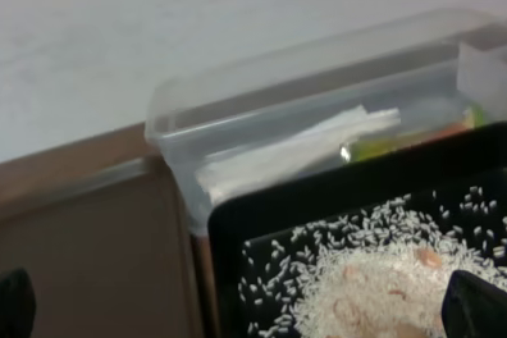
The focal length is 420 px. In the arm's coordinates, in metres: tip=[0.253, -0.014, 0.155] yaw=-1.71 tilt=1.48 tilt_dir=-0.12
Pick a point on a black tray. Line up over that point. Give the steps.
Black tray: pixel (506, 154)
Spot straight below the gripper: below the picture
Error right in the picture ≈ 0.190 m
Error up in the picture ≈ 0.233 m
Picture right, in the arm's axes = (cos(yaw), sin(yaw)) = (cos(-1.71), sin(-1.71)) = (-0.139, -0.990)
Picture up, in the arm's axes = (-sin(yaw), cos(yaw)) = (0.990, -0.139)
Move = error right × picture right + error up × picture up = 0.190 × (-0.139, -0.990) + 0.233 × (0.990, -0.139) = (0.204, -0.220) m
New position = tip + move = (0.253, -0.014) + (0.204, -0.220) = (0.457, -0.234) m
Distance to move = √(0.204² + (-0.220)²) = 0.300 m
Lined up before the move (within 0.02 m)? 0.300 ≥ 0.02, so no
